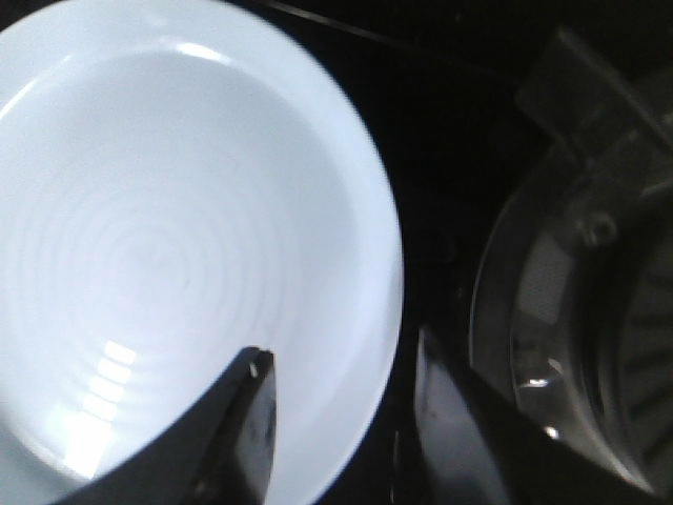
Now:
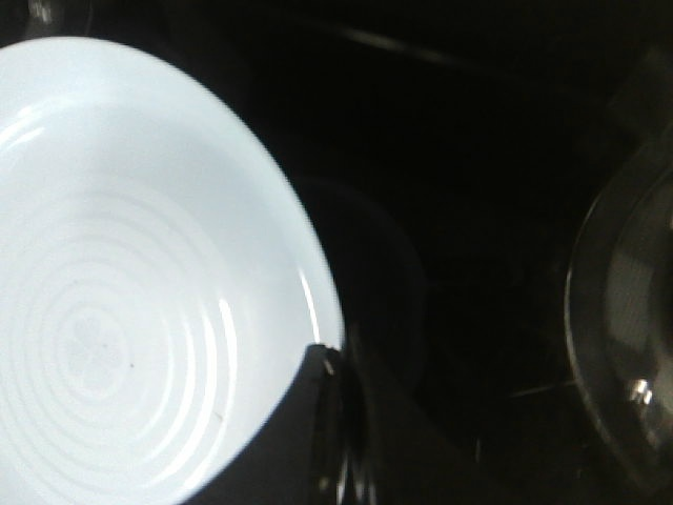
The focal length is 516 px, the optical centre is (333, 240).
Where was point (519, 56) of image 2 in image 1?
[416, 36]
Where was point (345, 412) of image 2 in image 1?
on the gripper
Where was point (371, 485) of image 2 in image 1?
on the gripper
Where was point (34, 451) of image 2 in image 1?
out of view
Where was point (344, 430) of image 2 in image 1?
on the gripper
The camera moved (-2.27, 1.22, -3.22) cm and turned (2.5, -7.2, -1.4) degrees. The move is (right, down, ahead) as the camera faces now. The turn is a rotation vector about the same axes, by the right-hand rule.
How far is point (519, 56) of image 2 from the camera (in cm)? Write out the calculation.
Same point in image 1: (416, 36)
Lens distortion: small
Corrected for the turn = (416, 36) rotated by (-2.5, 7.2, 1.4) degrees = (487, 59)
Disparity in x = 487 - 519 = -32 px
Pixels from centre = 487 - 333 = 154 px
Depth = (focal length · move right - pixels from centre · move ahead) / disparity = (516 · (-2.27) - 154 · (-3.22)) / (-32) = (-1171.32 - (-495.88)) / (-32) = -675.44 / (-32) = 21.1 cm
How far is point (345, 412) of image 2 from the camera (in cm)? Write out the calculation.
Same point in image 1: it moves with the camera, so can't triangulate
Estimated depth ≈ 10.0 cm
